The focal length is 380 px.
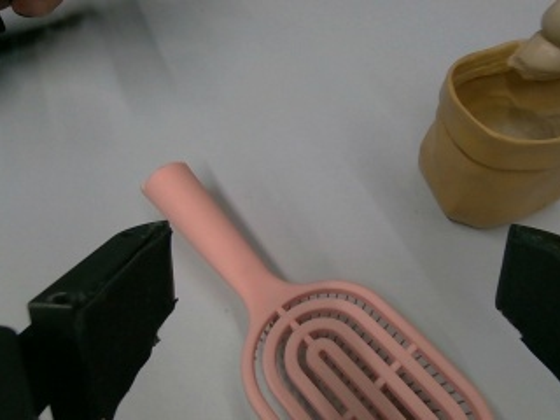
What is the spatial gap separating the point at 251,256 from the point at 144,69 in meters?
0.21

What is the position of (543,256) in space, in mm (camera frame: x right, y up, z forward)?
(53, -9, 74)

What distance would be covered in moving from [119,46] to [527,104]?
32.6 centimetres

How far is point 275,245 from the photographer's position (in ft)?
0.75

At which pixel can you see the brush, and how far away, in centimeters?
[277,293], 18.7 centimeters

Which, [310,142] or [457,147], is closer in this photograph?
[457,147]

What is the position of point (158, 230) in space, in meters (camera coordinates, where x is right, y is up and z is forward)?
(-0.027, -0.005, 0.087)

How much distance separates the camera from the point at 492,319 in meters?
0.19

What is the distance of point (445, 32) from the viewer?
0.991 ft

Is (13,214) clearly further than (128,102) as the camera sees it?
No

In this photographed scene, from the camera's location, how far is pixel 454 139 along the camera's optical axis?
17.8cm

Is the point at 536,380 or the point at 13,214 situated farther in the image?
the point at 13,214

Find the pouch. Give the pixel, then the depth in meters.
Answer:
(522, 149), 0.156 meters

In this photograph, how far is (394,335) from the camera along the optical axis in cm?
17.2

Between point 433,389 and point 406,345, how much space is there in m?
0.02

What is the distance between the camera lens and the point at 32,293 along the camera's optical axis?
234 mm

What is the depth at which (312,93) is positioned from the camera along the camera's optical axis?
0.942ft

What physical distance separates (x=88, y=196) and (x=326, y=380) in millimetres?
201

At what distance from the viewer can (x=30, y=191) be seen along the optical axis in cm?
27.3
